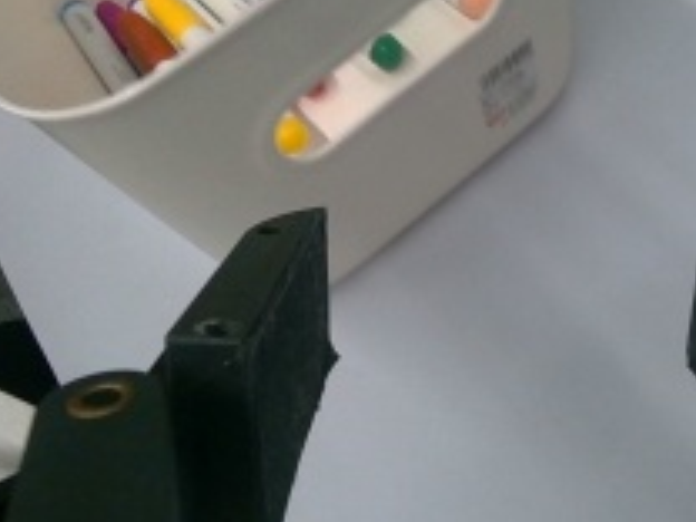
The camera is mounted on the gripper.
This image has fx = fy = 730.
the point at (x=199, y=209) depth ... 22.1 cm
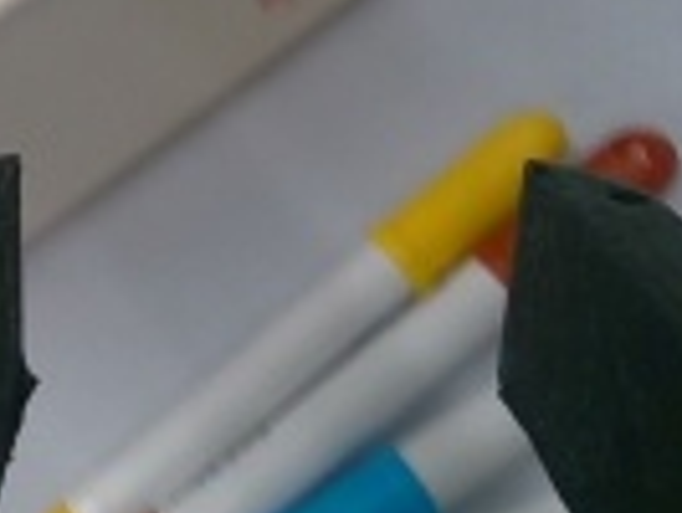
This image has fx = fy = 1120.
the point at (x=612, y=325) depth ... 8.9 cm
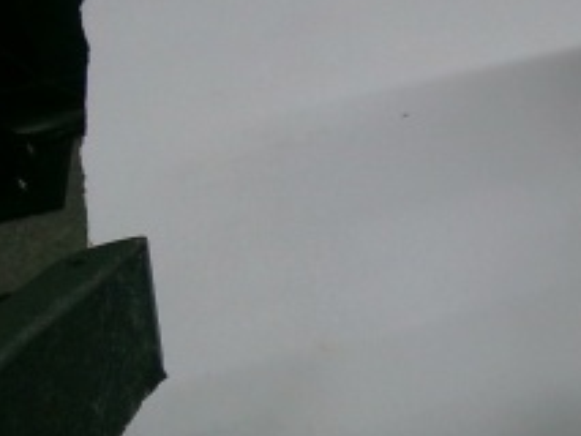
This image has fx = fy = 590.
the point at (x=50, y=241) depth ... 129.0 cm
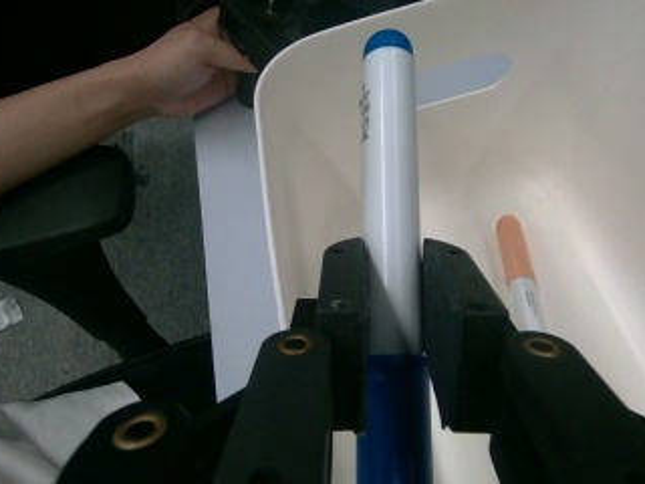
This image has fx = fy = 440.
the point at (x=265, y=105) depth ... 19.3 cm
